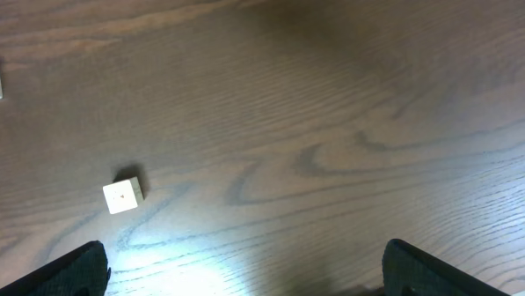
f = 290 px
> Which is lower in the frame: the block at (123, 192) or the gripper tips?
the gripper tips
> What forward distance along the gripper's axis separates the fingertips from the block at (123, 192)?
7.3in
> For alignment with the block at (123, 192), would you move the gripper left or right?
left
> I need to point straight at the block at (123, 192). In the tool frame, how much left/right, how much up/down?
left: 4.9in, down: 3.4in
